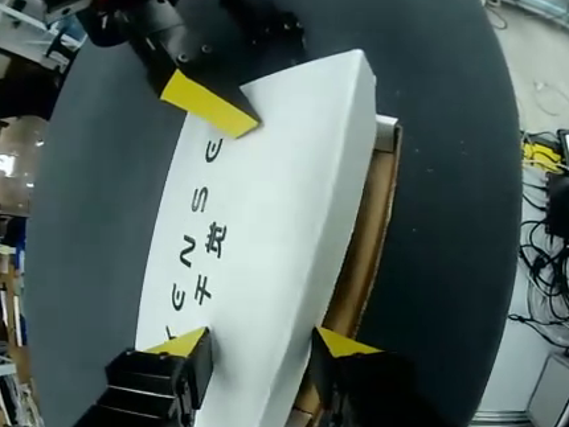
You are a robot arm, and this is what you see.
the depth at pixel (438,255)?
A: 6.1 in B: 10.7 in
Answer: A
Does pixel (163,370) lie beyond 2 in of the camera?
A: No B: Yes
Answer: B
Can you estimate how far pixel (50,336) is from pixel (64,349)?
A: 1.6 in B: 2.3 in C: 3.5 in
Answer: B
Depth of pixel (69,403) from the viewer?
A: 11.3 in B: 49.2 in C: 23.6 in
Answer: A
Pixel (163,370) to pixel (69,403), how far?
A: 19.0 in B: 12.1 in
Answer: A
I'd like the distance from the camera to pixel (64,349).
A: 11.6 in B: 6.8 in
Answer: A
Tell me how far into the scene pixel (130,160) sits, measured from the camera.
A: 10.7 in B: 17.1 in
Answer: A
